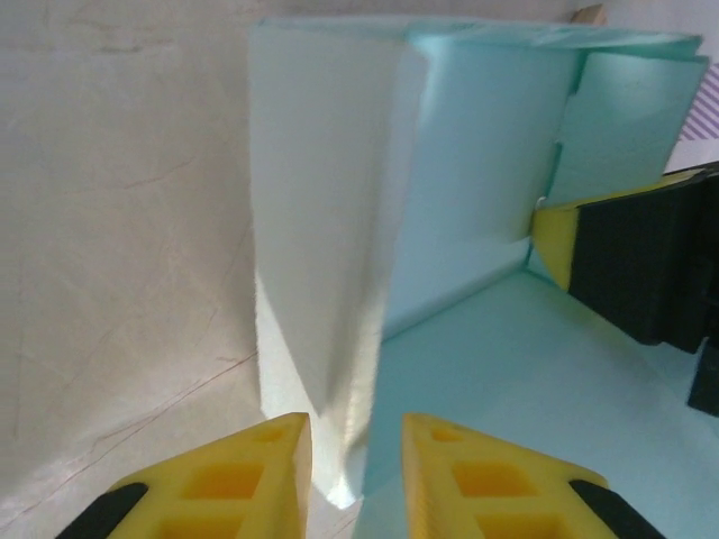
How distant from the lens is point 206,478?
7.0 cm

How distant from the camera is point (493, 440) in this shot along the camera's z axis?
0.249ft

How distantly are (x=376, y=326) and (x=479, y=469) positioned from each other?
0.093 feet

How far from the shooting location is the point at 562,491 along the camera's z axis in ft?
0.199

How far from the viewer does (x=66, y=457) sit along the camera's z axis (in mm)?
94

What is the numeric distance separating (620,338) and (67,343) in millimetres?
192

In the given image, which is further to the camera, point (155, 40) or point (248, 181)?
point (248, 181)

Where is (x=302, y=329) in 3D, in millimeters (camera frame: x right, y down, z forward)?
(-11, 13, 94)

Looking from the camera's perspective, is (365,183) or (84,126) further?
(84,126)

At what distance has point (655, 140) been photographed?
16.5 cm

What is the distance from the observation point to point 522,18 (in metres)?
0.217

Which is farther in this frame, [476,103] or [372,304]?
[476,103]

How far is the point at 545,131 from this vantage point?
0.596 ft

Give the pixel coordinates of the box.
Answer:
[482,370]

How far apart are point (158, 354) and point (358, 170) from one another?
7.0 cm

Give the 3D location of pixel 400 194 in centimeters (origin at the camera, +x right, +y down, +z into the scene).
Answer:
(0.7, -1.2, 6.8)

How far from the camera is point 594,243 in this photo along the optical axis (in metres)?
0.162

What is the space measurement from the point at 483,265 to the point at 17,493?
0.541ft
